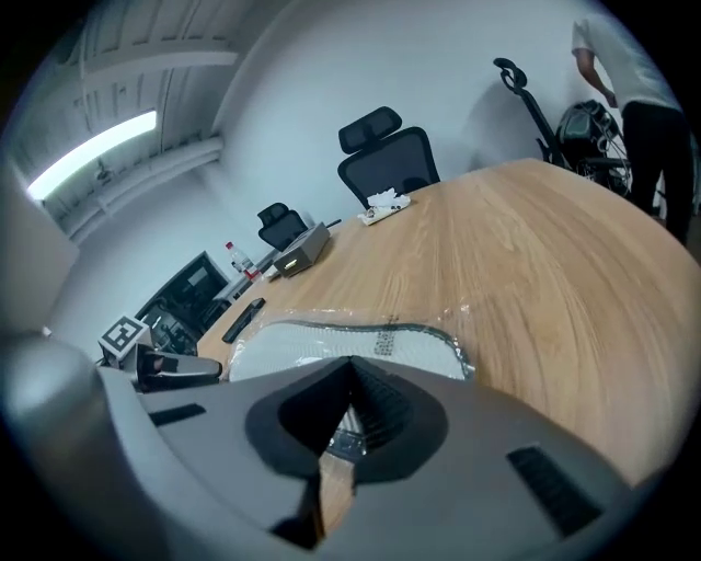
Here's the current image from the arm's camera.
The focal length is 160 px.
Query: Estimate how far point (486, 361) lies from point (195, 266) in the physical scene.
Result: About 3.03 metres, straight-line.
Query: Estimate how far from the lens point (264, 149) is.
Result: About 1.44 metres from the camera.
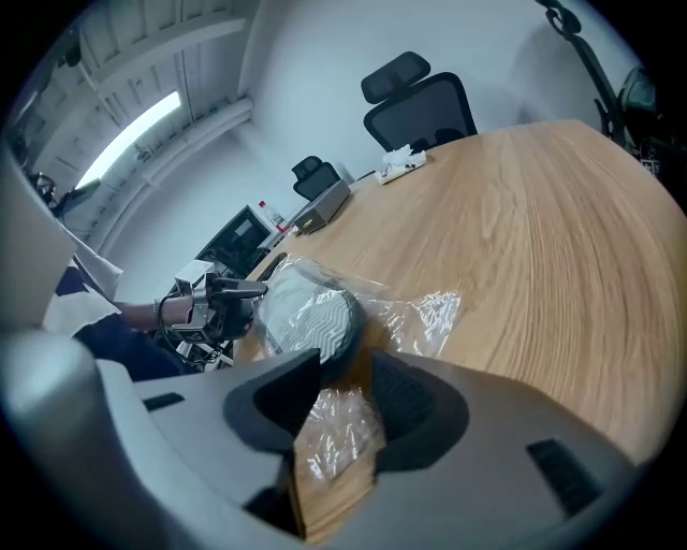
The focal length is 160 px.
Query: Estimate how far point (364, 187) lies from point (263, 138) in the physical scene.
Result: About 2.44 metres, straight-line.
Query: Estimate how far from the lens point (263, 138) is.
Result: About 1.84 metres from the camera.
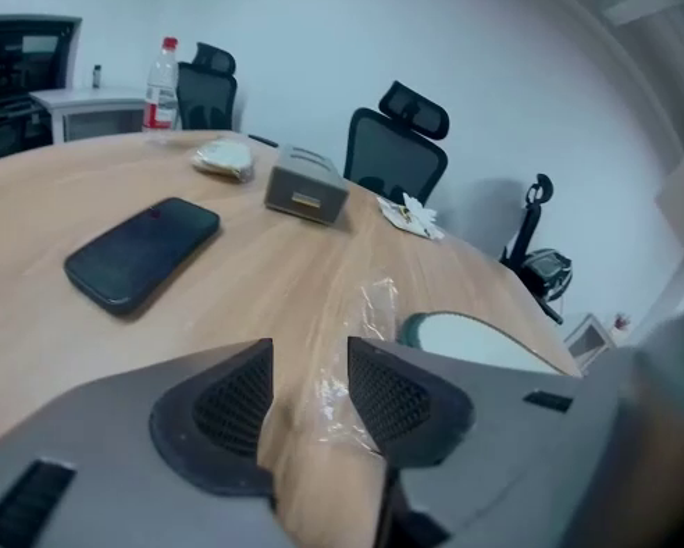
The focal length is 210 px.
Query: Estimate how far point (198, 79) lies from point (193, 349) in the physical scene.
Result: About 1.44 metres, straight-line.
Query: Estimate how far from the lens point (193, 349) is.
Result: About 0.11 metres from the camera.
